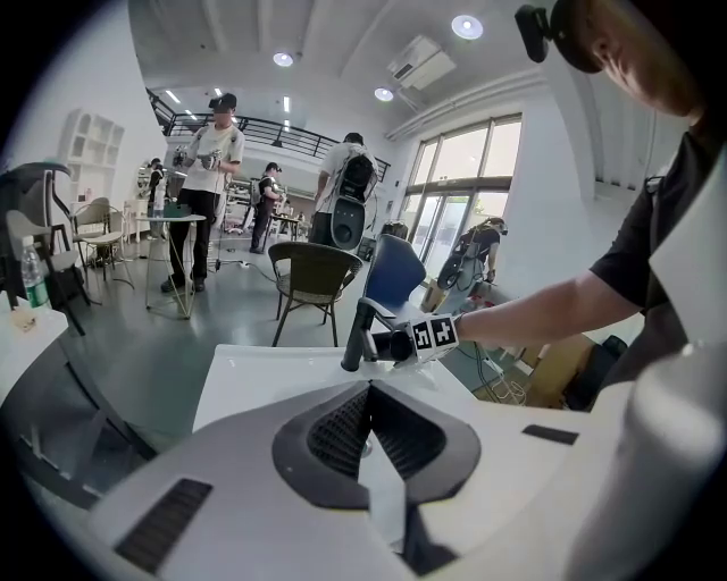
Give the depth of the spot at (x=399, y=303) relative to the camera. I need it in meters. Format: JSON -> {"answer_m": 1.113}
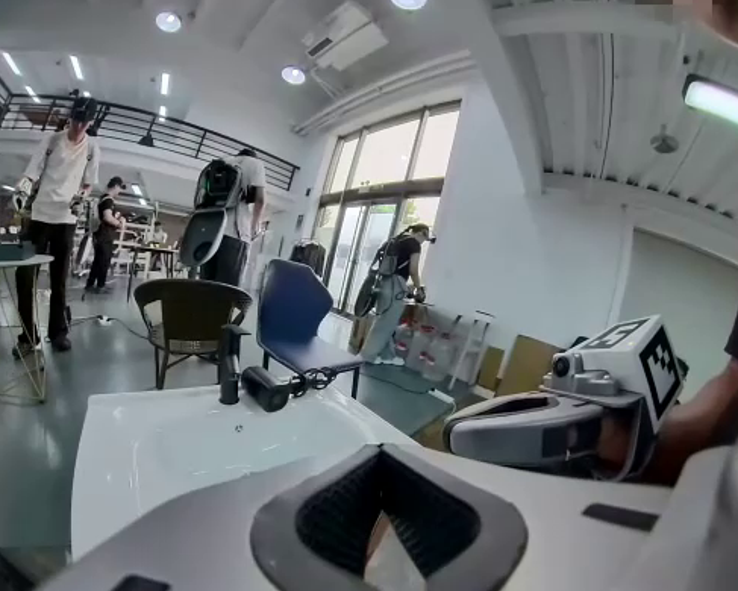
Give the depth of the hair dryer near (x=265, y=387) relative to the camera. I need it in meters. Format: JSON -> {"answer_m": 0.444}
